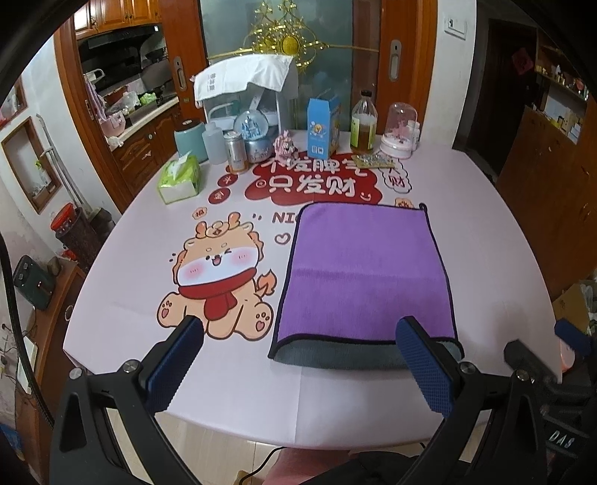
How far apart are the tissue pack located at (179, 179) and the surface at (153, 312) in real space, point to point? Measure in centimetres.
Roughly 33.1 cm.

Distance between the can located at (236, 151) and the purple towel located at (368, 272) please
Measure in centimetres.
Roughly 43.4 cm in a straight line.

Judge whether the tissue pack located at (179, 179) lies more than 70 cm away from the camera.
no

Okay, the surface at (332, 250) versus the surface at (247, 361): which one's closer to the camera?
It's the surface at (247, 361).

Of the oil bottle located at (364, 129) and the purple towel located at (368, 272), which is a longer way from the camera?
The oil bottle is further.

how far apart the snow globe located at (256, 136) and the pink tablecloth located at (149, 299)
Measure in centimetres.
approx 48.6 cm

